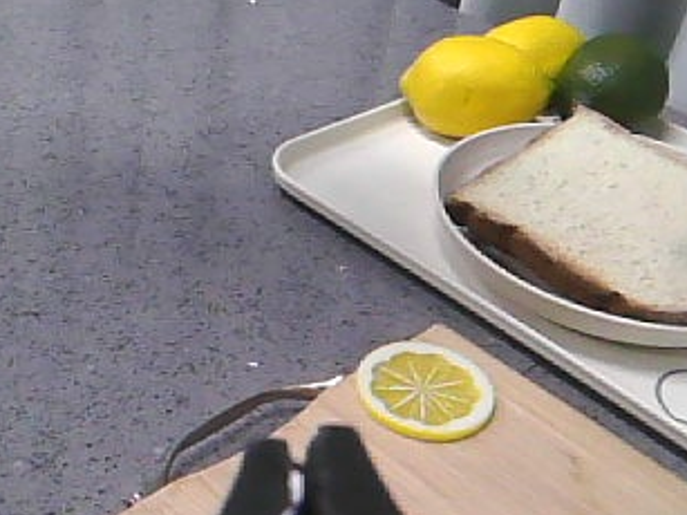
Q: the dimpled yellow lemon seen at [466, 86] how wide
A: It's about 8 centimeters across.
